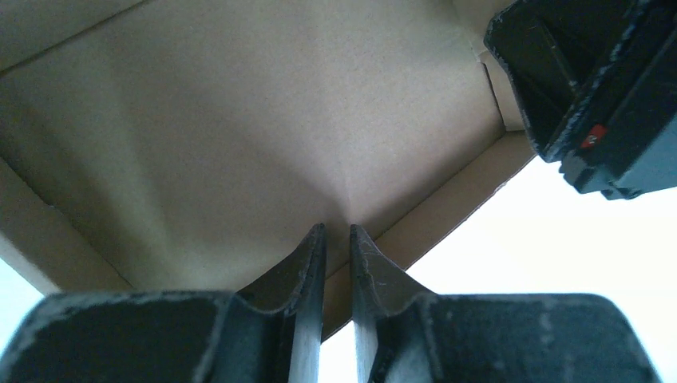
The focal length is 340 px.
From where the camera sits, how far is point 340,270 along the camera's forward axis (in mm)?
158

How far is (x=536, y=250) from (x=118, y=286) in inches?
8.47

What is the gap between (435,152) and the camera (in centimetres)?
16.8

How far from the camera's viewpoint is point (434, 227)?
6.20 inches

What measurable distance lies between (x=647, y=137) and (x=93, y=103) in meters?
0.151

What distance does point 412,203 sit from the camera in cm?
16.8

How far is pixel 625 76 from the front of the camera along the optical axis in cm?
8.2

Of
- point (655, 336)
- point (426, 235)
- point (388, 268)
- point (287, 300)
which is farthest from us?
point (655, 336)

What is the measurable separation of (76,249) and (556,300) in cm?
13.1

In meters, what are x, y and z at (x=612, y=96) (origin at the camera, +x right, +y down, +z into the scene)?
(0.069, -0.024, 0.086)

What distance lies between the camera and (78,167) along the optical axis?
111 millimetres

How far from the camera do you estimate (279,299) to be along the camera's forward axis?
0.237ft

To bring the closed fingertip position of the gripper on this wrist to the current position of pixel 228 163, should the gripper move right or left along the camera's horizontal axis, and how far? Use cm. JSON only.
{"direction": "left", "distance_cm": 4.1}

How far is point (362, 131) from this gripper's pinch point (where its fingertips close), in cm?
4.6

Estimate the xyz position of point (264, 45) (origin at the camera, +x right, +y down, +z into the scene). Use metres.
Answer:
(-0.028, -0.055, 0.127)

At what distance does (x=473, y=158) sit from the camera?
0.178m

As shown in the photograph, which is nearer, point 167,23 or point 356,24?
point 167,23

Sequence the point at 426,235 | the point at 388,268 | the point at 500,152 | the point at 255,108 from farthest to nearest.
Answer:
1. the point at 500,152
2. the point at 426,235
3. the point at 255,108
4. the point at 388,268

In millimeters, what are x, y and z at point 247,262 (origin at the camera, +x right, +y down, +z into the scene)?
(-38, 28, 140)

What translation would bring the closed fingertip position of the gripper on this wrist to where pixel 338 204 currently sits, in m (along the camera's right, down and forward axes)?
(0.001, -0.013, 0.002)

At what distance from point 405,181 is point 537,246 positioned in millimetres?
106

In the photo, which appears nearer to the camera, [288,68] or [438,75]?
[288,68]

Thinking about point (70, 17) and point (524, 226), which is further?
point (524, 226)

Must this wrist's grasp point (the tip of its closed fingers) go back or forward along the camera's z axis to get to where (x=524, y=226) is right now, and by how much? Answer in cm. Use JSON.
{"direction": "forward", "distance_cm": 5.1}

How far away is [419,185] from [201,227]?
0.328 feet

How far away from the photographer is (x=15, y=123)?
0.103 m

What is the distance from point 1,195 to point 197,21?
7.9 centimetres
